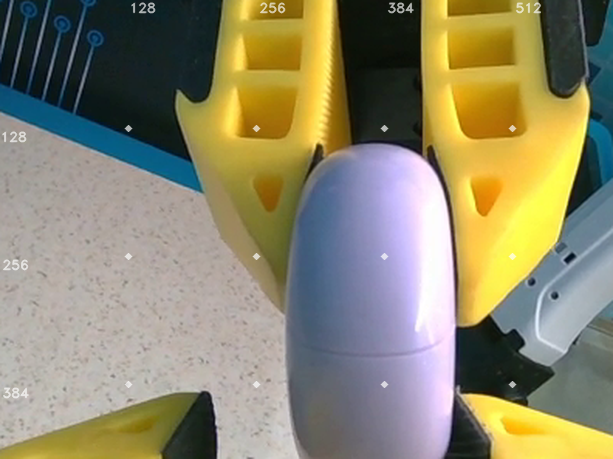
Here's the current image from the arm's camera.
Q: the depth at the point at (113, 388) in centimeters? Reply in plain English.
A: Maybe 43.1 centimetres.
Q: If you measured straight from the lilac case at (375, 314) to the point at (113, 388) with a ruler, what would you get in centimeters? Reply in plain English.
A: They're about 40.2 centimetres apart.
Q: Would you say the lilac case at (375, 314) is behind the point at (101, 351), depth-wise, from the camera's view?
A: no
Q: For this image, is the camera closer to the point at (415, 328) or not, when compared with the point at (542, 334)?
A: yes
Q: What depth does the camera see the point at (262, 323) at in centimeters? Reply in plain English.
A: Around 54.8 centimetres.
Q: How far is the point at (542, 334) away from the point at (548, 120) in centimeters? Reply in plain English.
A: About 34.7 centimetres.
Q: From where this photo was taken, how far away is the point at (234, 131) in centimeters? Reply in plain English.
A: Somewhere near 10.2 centimetres.
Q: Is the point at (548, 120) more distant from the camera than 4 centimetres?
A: yes
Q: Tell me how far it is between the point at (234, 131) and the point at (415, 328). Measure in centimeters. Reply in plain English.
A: Roughly 4.9 centimetres.
